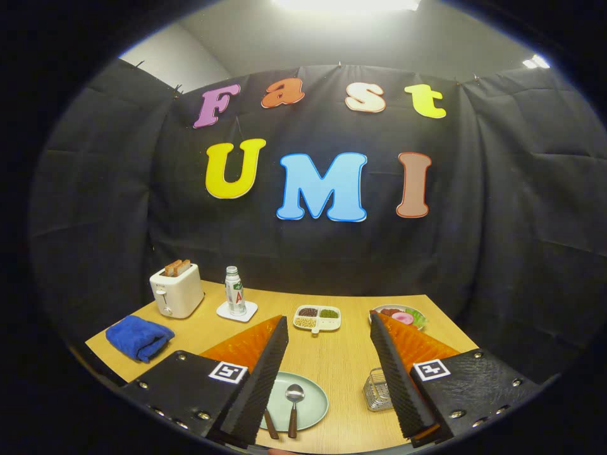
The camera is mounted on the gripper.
Operator: Less than 30 centimetres between the lens and the bottle located at (x=234, y=291)? (Y/N)
Robot: N
Operator: What distance is the wooden table located at (x=346, y=366) from the camera at? No need to be exact.
Robot: Looks like 39 centimetres.
Operator: what depth is the surface at (x=234, y=235) at
No need to be exact.
Robot: I'd say 90 centimetres.
Operator: I'd like the distance from the camera to the cream toaster located at (x=176, y=291). No need to be exact.
Robot: Close to 55 centimetres.
